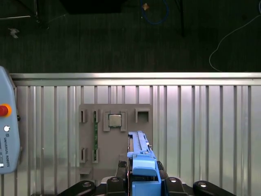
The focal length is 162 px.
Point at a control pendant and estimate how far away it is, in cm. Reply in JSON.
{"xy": [6, 138], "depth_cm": 43.0}
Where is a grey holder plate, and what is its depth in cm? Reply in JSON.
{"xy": [110, 147], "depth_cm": 45.3}
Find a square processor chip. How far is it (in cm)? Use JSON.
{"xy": [115, 120], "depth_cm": 44.1}
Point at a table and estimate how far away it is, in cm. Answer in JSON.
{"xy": [204, 122], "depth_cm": 45.8}
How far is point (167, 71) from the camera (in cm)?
127.3
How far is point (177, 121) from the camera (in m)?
0.459
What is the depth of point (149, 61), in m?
1.271
